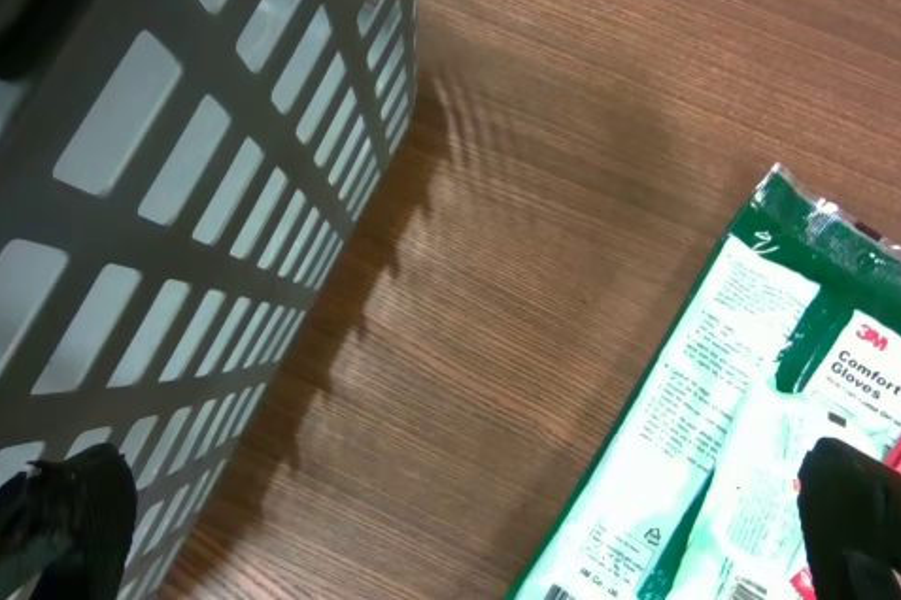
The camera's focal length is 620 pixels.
<question>If this picture were projected onto a screen, which side would the grey slotted basket @ (121, 193) be on for the audience in front: right or left?</question>
<answer>left</answer>
<question>Would the grey slotted basket @ (121, 193) mostly fit inside a crop of the image's right half?</question>
<answer>no</answer>
